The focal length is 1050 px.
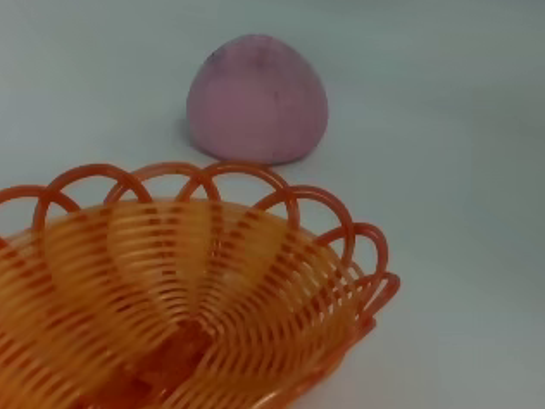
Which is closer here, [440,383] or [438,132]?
[440,383]

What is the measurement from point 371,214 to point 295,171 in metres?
0.041

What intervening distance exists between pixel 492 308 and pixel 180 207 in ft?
0.369

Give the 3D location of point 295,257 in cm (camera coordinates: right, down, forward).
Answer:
(0.7, 1.7, 32.9)

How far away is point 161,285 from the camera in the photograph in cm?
32.6

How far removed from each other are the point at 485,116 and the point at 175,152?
166 mm

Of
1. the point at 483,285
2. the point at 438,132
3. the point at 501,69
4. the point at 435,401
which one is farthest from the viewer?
the point at 501,69

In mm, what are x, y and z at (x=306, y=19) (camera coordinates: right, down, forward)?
(20, -109, 621)

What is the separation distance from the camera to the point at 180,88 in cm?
50.3

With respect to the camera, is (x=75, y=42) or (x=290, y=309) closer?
(x=290, y=309)

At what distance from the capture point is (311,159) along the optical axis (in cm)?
44.9

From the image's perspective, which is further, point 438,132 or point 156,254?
point 438,132

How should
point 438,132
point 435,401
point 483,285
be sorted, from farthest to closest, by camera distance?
1. point 438,132
2. point 483,285
3. point 435,401

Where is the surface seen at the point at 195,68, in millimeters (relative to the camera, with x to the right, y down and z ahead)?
(-39, -69, 530)

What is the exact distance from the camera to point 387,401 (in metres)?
0.311

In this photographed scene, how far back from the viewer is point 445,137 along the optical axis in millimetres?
491

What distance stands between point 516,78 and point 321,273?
291 millimetres

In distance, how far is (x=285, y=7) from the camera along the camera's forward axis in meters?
0.636

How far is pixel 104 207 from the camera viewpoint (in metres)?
0.327

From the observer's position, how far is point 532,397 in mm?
322

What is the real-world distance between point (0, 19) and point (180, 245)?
0.275 meters

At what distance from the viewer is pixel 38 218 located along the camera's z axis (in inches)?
12.33

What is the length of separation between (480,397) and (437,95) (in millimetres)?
244
